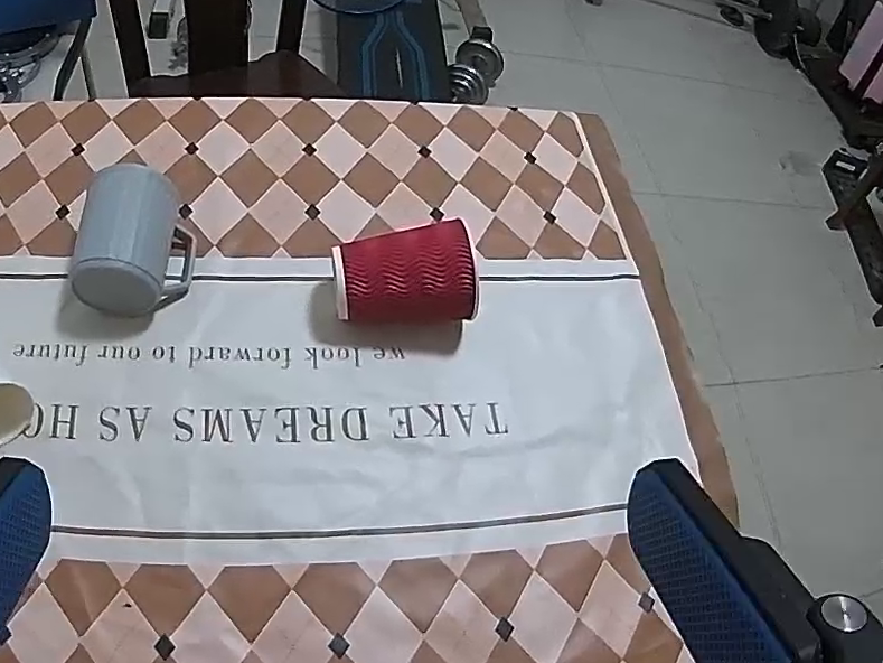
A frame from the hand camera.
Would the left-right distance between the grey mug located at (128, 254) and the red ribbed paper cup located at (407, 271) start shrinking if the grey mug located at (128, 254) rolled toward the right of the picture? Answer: yes
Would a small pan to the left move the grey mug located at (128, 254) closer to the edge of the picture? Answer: no
